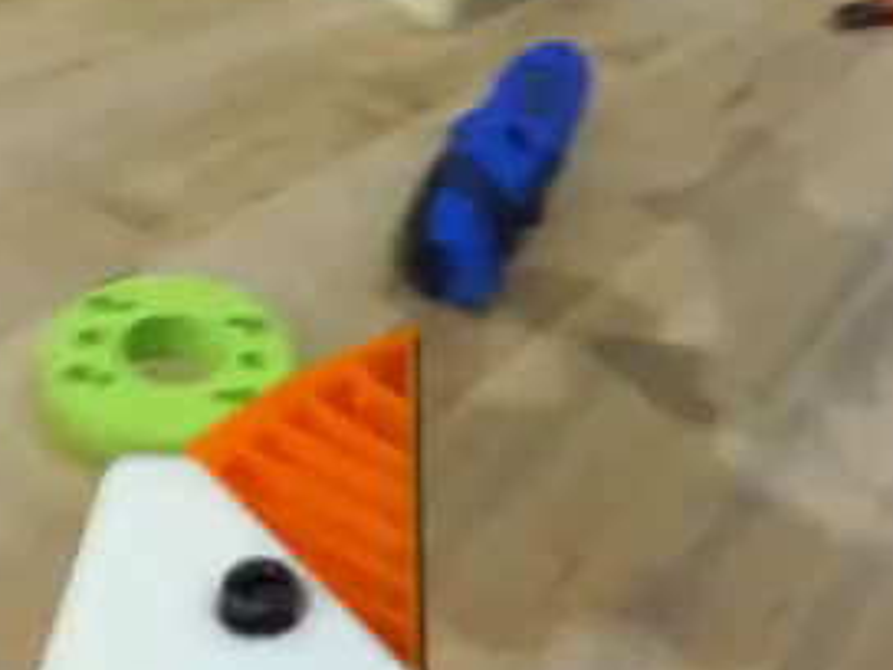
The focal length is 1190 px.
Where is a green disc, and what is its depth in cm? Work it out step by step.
Location: (169, 349)
Edge pixels: (52, 425), (246, 295)
Apparent size = sqrt((246 - 52)**2 + (425 - 295)**2) = 234 px
True size ~ 8.7 cm
Depth = focal length * true size / apparent size = 1190 * 8.7 / 234 = 44.2 cm
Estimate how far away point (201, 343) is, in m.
0.44
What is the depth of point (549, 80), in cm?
58.4
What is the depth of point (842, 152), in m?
0.68
